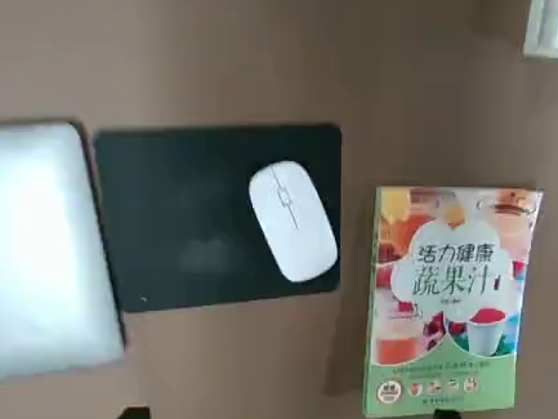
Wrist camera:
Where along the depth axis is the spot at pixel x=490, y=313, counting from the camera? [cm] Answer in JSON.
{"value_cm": 50.9}
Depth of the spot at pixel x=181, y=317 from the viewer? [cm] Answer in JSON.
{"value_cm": 46.9}
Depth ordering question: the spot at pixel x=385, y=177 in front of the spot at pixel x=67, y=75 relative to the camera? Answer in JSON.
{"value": false}
